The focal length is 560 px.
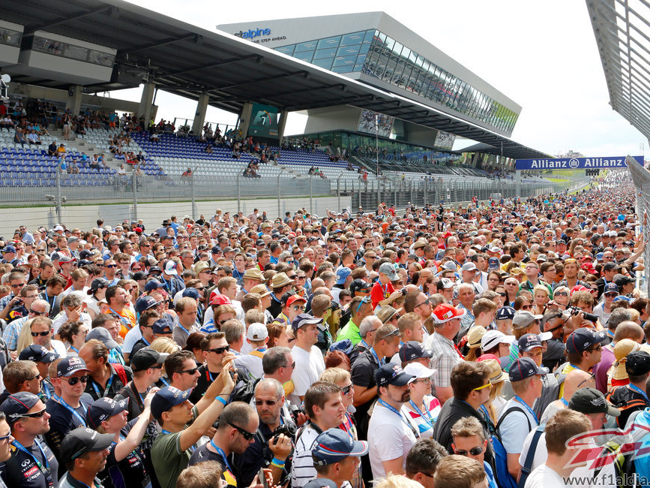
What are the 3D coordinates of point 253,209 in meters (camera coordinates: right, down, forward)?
(-3.06, -1.50, 23.77)

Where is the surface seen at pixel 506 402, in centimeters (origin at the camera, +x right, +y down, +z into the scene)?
(143, 125, 441)

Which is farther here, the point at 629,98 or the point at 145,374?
the point at 629,98

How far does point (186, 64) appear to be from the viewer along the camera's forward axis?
30.7 meters

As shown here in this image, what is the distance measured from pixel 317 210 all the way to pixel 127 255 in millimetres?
17748

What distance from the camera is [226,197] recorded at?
22.6 m

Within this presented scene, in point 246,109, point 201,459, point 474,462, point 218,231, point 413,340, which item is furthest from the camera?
point 246,109

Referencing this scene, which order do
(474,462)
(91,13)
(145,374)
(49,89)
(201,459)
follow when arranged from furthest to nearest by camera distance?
(49,89), (91,13), (145,374), (201,459), (474,462)

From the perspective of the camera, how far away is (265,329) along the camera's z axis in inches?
202

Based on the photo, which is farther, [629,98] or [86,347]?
[629,98]

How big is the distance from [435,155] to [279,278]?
6230 centimetres

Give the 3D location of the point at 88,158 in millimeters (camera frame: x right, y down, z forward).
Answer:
(-10832, -3938, 25310)

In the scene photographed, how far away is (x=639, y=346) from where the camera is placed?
4.99m

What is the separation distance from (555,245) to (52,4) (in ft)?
68.3

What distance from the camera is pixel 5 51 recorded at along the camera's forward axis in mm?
24509

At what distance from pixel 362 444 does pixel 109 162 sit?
26005 mm

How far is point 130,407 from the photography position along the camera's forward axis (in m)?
4.20

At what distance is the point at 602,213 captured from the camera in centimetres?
2698

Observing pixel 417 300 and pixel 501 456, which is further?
pixel 417 300

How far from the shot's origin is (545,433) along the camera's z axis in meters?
3.19

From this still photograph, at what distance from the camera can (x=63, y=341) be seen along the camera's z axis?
227 inches

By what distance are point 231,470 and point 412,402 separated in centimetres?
148

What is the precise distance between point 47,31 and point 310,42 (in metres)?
26.6
